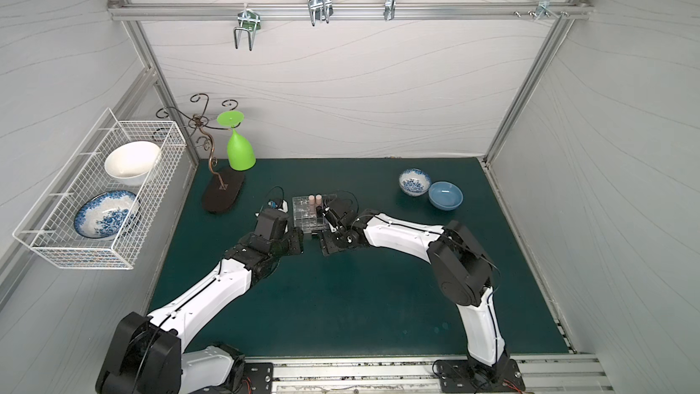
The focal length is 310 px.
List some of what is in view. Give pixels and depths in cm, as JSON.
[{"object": "blue floral bowl", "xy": [414, 182], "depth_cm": 114.6}, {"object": "aluminium cross rail", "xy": [534, 7], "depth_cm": 80.1}, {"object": "metal clip hook", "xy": [390, 9], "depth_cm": 80.2}, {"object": "metal hook", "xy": [543, 9], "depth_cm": 79.2}, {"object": "white wire basket", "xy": [94, 212], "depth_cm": 64.3}, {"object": "green plastic goblet", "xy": [241, 157], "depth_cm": 93.8}]
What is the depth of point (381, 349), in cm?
79.4
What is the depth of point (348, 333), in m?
0.825
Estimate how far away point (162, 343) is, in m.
0.410
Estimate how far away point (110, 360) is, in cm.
42.1
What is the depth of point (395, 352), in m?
0.793
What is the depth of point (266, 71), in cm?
99.1
